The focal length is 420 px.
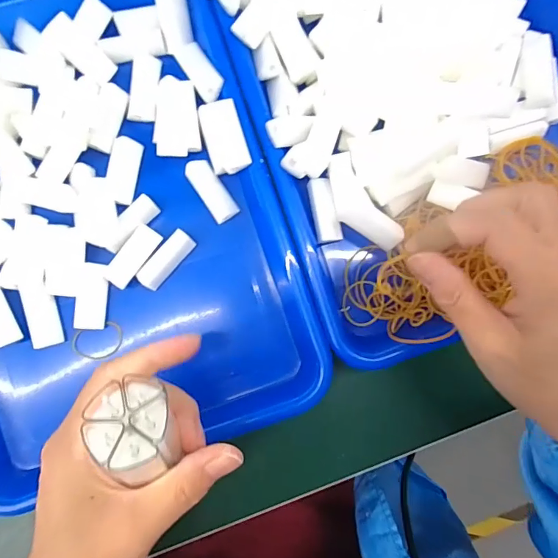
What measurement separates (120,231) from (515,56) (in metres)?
0.311

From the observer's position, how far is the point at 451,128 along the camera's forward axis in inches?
10.87

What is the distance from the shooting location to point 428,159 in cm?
28.5

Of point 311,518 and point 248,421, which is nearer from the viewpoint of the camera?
point 248,421

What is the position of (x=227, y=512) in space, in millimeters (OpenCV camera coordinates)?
(-37, 171, 309)

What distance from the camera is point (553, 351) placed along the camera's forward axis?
0.654ft

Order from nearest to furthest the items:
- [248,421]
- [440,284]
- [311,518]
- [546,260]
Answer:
[546,260] < [440,284] < [248,421] < [311,518]

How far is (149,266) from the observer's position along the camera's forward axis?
11.87 inches

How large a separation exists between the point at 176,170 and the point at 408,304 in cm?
19.5

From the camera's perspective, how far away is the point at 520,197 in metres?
0.209

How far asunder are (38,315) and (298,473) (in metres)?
0.216

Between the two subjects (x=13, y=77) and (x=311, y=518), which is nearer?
(x=13, y=77)

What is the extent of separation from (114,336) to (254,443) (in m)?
0.129

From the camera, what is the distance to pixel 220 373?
30.8 cm

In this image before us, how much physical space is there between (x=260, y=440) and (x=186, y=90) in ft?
0.852

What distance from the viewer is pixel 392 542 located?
0.873 ft

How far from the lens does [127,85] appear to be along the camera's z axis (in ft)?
1.021

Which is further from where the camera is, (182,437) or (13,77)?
(13,77)

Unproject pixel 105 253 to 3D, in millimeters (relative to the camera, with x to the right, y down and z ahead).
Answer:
(-120, -18, 296)

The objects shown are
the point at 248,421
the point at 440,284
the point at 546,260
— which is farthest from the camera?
the point at 248,421

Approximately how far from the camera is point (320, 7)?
0.998ft

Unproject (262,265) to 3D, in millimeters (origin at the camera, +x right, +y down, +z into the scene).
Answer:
(-12, -10, 315)

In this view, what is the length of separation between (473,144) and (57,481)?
31.1 centimetres
